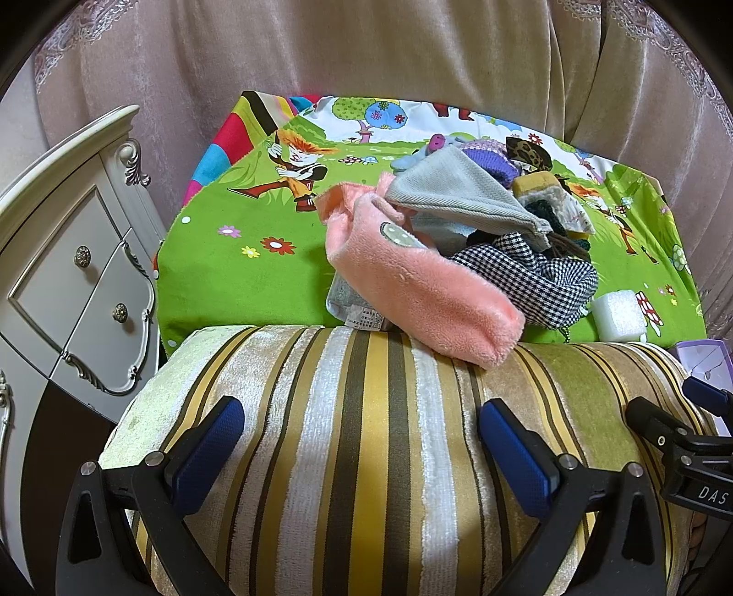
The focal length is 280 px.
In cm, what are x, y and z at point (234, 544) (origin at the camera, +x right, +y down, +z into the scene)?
(-4.2, 7.4, 6.3)

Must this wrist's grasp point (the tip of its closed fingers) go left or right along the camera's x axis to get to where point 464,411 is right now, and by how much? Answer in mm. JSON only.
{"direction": "right", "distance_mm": 44}

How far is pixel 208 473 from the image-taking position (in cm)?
7.3

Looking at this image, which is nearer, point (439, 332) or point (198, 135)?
point (439, 332)

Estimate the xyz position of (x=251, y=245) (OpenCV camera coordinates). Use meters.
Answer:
(-0.105, -0.069, 0.249)

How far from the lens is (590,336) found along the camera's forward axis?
0.657ft

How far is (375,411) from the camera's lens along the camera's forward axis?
0.357 feet

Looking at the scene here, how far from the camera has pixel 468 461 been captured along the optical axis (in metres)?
0.090

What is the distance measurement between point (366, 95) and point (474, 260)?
0.600 m

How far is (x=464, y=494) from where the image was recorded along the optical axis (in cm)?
7.9

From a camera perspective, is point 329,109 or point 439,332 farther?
point 329,109

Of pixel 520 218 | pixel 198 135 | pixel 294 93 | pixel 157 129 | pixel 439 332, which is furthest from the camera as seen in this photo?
pixel 294 93

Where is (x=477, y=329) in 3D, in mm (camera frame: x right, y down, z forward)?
(50, 5, 115)

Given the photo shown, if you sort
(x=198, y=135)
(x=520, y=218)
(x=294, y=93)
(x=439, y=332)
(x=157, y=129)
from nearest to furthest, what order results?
(x=439, y=332) < (x=520, y=218) < (x=157, y=129) < (x=198, y=135) < (x=294, y=93)

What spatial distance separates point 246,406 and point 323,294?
13.1 centimetres

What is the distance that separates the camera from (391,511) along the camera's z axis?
0.252ft

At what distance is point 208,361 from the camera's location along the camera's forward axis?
13.9 centimetres

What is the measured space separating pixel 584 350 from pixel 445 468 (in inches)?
5.48

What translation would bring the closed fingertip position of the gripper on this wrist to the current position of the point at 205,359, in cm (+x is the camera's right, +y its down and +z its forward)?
(-8.8, -1.1, 1.1)

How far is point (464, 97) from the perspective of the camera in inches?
19.47

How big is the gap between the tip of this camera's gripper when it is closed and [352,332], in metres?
0.039

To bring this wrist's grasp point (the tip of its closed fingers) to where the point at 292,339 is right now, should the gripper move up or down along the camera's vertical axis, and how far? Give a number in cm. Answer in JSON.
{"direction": "up", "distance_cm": 2.2}

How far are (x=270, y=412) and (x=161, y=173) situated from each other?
0.645 metres

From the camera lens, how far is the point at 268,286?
22.6 cm

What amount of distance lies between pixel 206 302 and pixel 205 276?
0.075 feet

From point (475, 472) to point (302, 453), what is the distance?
0.065 meters

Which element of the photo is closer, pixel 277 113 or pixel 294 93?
pixel 277 113
